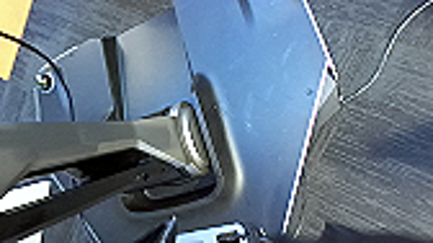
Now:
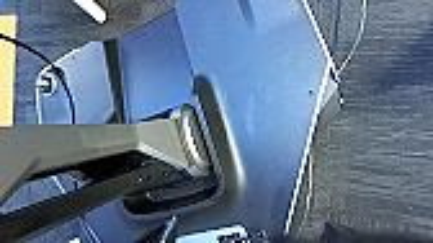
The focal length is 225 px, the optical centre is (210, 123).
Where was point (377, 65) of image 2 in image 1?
[376, 131]
